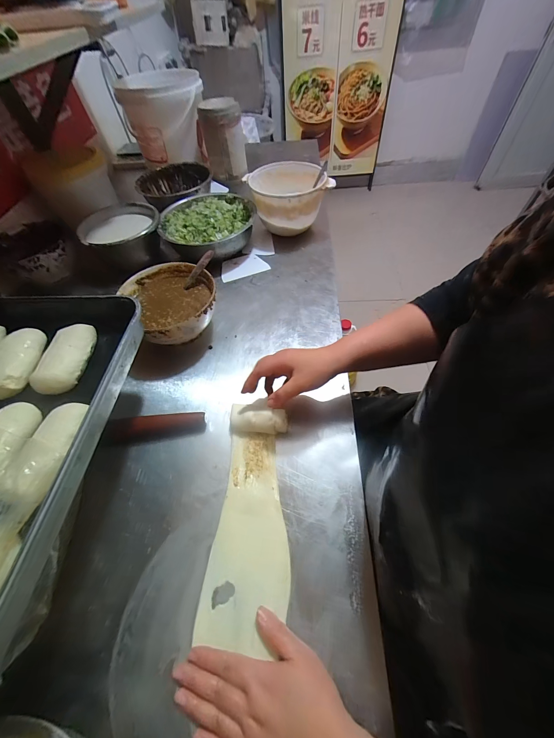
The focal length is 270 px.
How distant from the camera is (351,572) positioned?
316 mm

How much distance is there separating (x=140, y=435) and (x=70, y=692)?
26.8cm

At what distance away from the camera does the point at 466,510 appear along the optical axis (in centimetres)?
18.0

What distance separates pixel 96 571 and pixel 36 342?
0.317 meters

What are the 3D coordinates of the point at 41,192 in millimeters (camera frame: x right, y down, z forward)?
(-648, -488, 743)

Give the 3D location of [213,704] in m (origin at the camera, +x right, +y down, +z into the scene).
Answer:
(-0.060, 0.319, 0.256)

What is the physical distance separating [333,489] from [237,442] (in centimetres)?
15.2

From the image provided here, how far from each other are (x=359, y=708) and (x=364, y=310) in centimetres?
172.2

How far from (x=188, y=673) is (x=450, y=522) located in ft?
0.992

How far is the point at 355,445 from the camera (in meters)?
0.396

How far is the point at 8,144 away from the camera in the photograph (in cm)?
67.3

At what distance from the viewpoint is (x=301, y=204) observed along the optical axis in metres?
0.628

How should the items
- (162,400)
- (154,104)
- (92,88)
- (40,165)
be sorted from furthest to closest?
(92,88), (154,104), (40,165), (162,400)

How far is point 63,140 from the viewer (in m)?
0.874

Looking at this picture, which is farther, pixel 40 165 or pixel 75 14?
pixel 40 165

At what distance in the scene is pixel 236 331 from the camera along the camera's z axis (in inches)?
21.11

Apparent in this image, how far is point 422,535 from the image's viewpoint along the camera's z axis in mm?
212

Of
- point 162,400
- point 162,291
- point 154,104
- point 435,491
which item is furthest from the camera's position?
point 154,104

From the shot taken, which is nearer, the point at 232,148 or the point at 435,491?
the point at 435,491

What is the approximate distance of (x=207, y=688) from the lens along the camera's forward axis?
0.856ft

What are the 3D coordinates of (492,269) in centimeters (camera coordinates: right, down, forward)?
(19.8, -9.1, 24.7)

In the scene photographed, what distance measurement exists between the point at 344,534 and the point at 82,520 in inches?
13.63

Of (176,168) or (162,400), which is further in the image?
(176,168)
